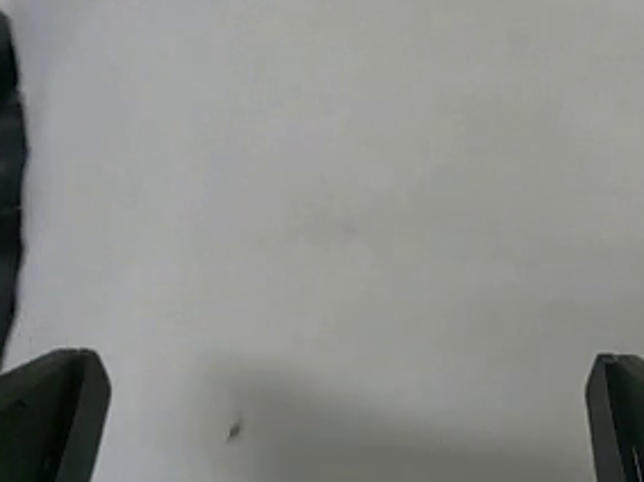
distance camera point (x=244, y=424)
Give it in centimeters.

20.1 centimeters.

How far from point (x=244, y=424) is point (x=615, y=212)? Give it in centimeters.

About 9.9 centimeters apart.

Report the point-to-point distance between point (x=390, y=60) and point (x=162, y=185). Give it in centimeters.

My estimate is 6.3 centimeters.

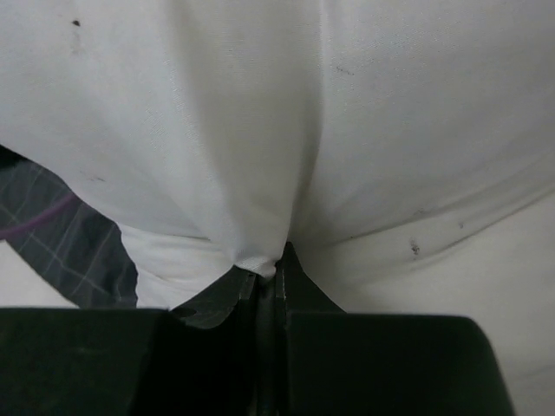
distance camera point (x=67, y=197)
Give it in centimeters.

58.6 centimeters.

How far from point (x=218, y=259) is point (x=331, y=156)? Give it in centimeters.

About 7.2 centimeters apart.

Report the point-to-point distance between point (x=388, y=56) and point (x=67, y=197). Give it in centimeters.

My estimate is 62.5 centimeters.

